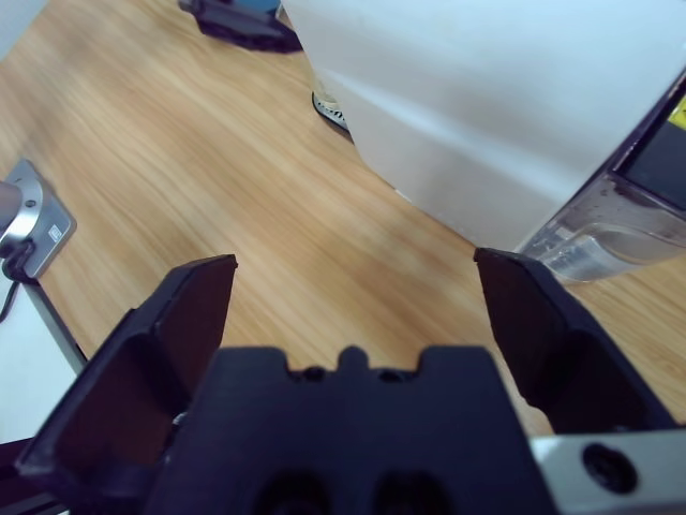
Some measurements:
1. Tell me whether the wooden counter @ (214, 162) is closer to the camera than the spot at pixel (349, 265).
No.
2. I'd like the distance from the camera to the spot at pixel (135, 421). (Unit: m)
0.074 m.
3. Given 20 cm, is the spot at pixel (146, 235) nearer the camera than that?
No.
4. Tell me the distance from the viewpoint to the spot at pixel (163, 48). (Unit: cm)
44.6 cm.
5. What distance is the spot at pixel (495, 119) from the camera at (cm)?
14.1 cm.
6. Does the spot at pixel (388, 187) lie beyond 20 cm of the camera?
Yes.
